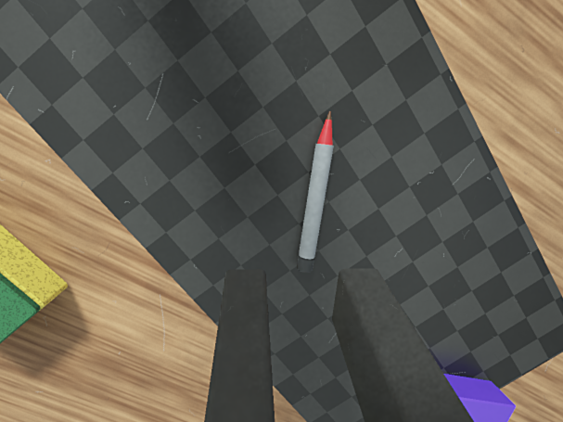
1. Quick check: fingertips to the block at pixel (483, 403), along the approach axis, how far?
77 mm.
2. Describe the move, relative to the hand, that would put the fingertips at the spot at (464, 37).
121 mm to the right, 76 mm up, 152 mm forward.
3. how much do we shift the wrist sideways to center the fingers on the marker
28 mm to the right.
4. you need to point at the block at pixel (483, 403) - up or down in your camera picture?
Down.
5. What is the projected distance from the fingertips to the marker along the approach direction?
118 mm.
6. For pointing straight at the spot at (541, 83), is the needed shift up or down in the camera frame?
Up.
